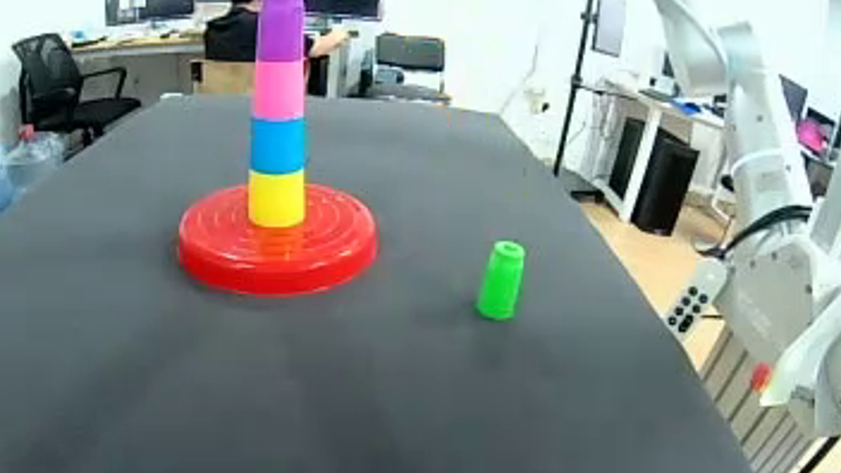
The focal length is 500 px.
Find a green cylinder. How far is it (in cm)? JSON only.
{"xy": [505, 268], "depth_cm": 34.5}
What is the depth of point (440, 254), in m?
0.445
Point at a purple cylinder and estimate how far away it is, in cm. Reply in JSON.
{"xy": [280, 22], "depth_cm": 32.0}
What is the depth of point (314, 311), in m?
0.356
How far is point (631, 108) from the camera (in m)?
2.756
